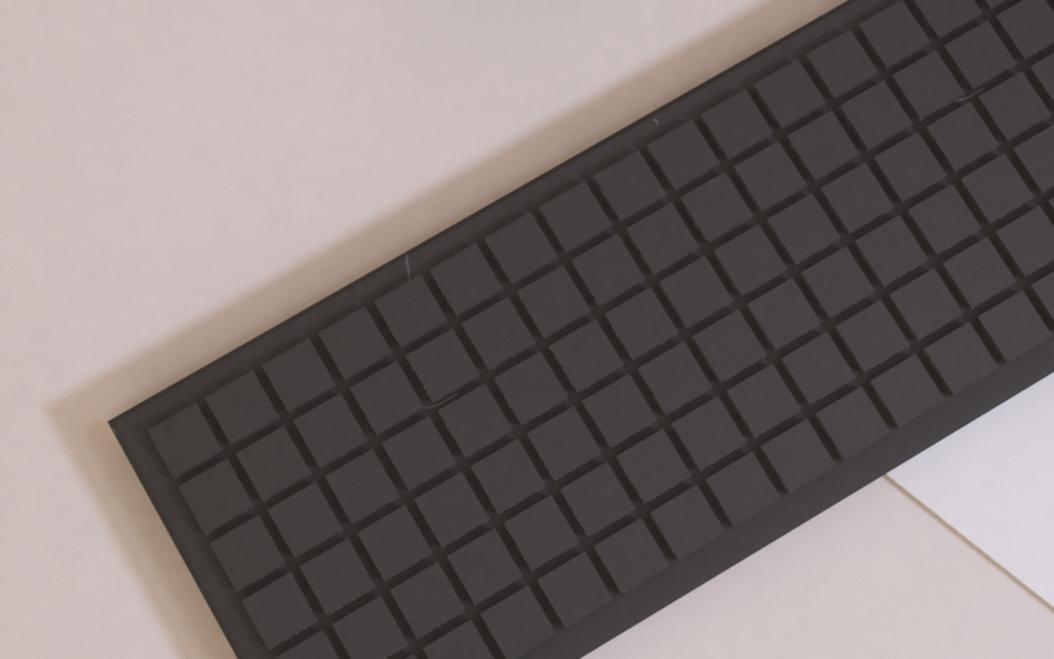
Query: The keyboard near (x=634, y=354) is less than 0.2 meters from camera, true? True or false?
Result: False.
Query: The point at (x=492, y=353) is less than 0.8 meters from camera, true? True or false?
Result: True.
Query: The point at (x=935, y=571) is less than 0.82 meters from camera, true? True or false?
Result: True.
Query: The point at (x=800, y=429) is less than 0.8 meters from camera, true? True or false?
Result: True.
Query: The point at (x=997, y=418) is less than 1 meter from camera, true? True or false?
Result: True.
Query: The point at (x=646, y=30) is less than 1 meter from camera, true? True or false?
Result: True.
Query: Give the depth of the point at (x=629, y=378) relative to the camera. Report lengths in m. No need to be exact. Leave out the unit.
Result: 0.50
Query: What distance is the point at (x=177, y=98) from the camera at, in m? No need to be exact. Leave out the unit.
Result: 0.54
